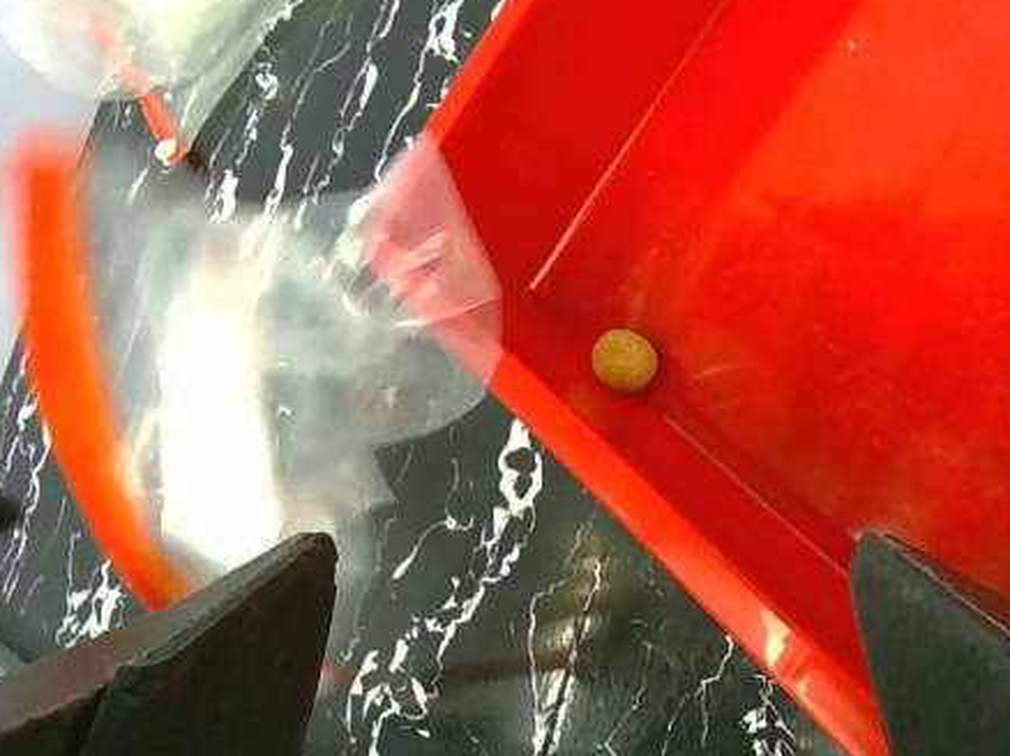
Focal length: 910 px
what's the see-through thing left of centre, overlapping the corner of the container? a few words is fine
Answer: clear, crinkly plastic, like a bag
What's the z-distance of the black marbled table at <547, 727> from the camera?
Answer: 334 millimetres.
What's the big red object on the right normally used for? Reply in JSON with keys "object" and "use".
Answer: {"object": "red tray", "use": "holding or carrying items"}
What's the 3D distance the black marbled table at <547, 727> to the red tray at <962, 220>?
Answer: 227 millimetres.
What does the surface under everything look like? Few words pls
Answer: black with white marble veining
